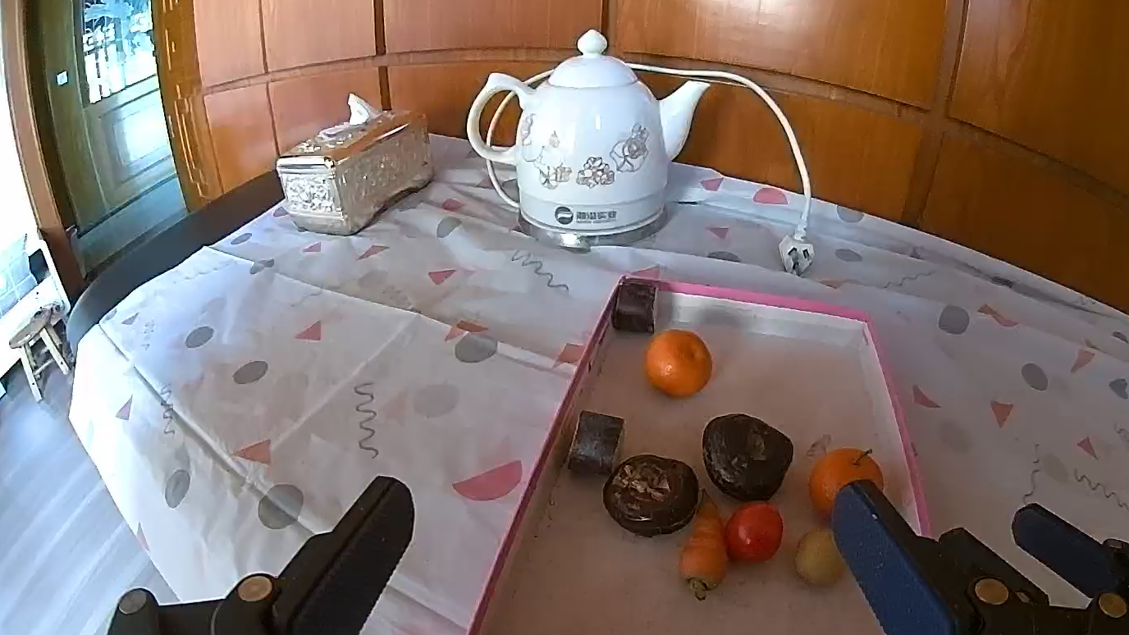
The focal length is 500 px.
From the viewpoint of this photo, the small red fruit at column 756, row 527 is 20.2 centimetres away.
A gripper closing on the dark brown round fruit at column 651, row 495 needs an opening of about 4.4 centimetres.
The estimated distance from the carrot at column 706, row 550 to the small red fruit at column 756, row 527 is 2.4 centimetres.
